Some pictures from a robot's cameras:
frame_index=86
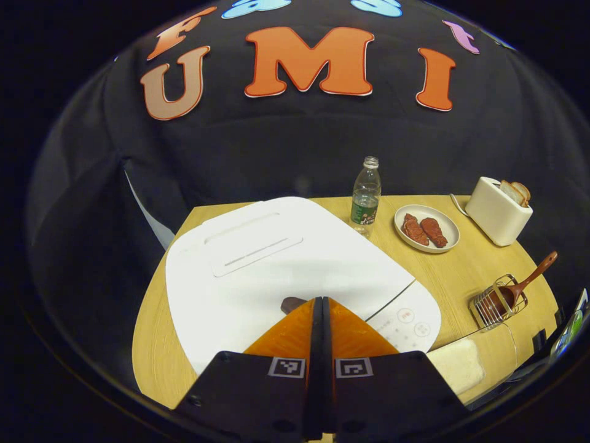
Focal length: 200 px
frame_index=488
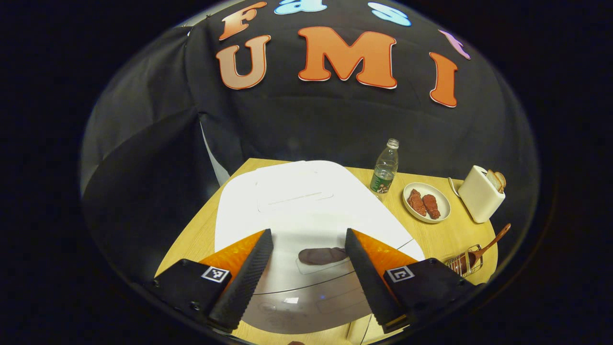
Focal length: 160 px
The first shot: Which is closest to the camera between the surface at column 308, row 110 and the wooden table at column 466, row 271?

The wooden table at column 466, row 271

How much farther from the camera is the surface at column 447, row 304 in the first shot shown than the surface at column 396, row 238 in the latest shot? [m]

0.128 metres

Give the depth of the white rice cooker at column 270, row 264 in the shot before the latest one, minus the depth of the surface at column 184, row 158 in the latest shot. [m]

-0.450 metres

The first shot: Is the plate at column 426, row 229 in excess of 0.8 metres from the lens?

No

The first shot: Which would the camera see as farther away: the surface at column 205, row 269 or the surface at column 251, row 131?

The surface at column 251, row 131

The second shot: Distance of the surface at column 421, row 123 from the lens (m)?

0.456 metres

